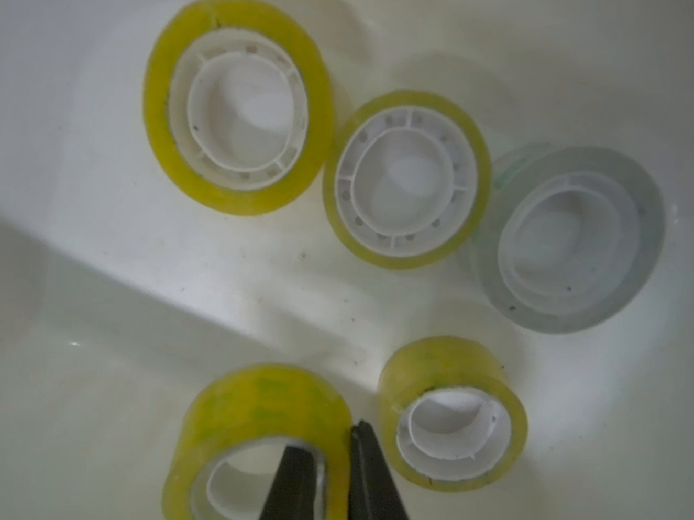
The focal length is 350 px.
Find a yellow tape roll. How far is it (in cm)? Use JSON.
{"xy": [449, 407], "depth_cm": 12.9}
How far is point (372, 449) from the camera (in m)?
0.083
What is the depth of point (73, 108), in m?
0.109
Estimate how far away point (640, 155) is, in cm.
10.0
